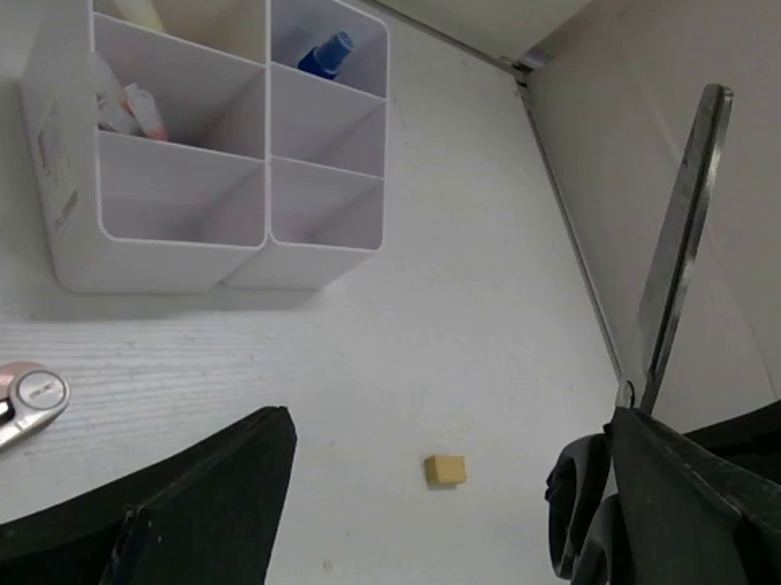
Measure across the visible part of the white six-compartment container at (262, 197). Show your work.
Real span: about 21.6 cm
Edge pixels: (26, 124), (386, 124)
Apparent span = 386 - 26 = 360 px
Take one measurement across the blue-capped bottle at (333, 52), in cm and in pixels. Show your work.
Real span: about 3.3 cm
Edge pixels: (313, 73), (350, 37)
Apparent span = sqrt((350 - 313)^2 + (73 - 37)^2) = 52 px
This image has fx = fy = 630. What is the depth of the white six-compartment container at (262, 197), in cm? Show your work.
Distance from the camera = focal length * real span / apparent span = 630 * 21.6 / 360 = 37.8 cm
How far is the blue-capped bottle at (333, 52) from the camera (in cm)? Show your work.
Distance from the camera = focal length * real span / apparent span = 630 * 3.3 / 52 = 40.0 cm
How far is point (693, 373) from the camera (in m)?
0.809
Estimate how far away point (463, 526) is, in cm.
51.6
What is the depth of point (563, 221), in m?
0.830
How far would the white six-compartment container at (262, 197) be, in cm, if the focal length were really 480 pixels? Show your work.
Distance from the camera = focal length * real span / apparent span = 480 * 21.6 / 360 = 28.8 cm
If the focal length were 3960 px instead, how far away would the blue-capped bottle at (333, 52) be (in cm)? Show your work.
Distance from the camera = focal length * real span / apparent span = 3960 * 3.3 / 52 = 251.3 cm
